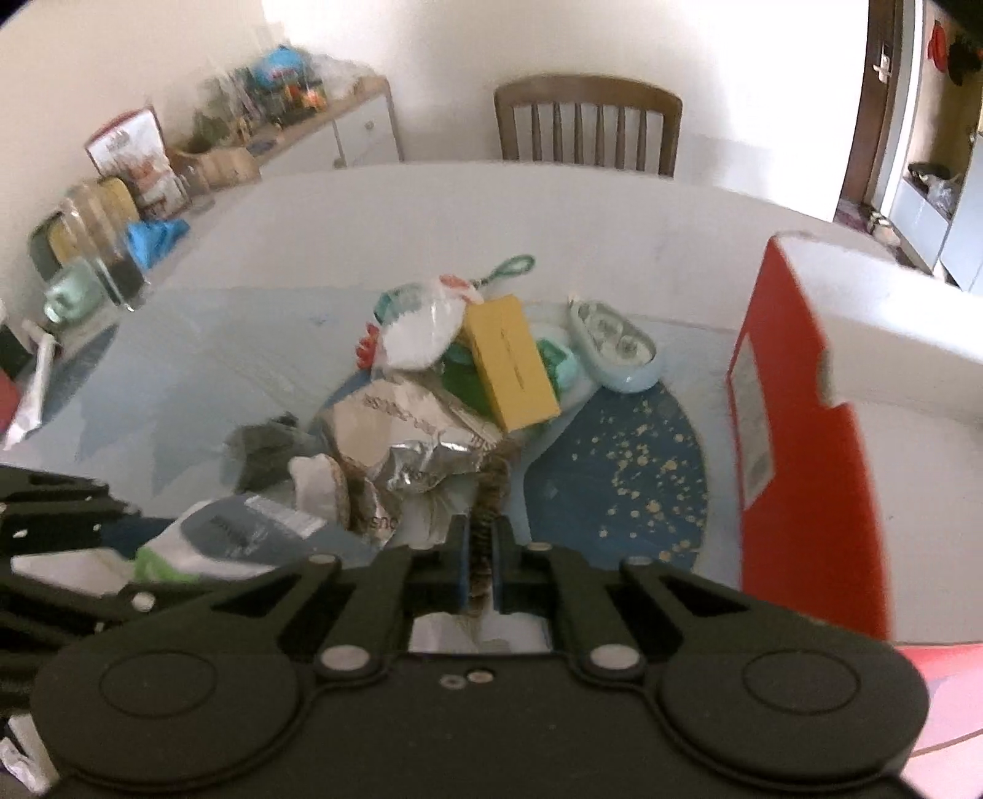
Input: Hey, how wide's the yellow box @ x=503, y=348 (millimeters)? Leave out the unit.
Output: 34
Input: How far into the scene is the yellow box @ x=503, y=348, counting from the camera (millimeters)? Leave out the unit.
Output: 243
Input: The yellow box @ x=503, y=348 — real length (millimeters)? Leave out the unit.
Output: 72
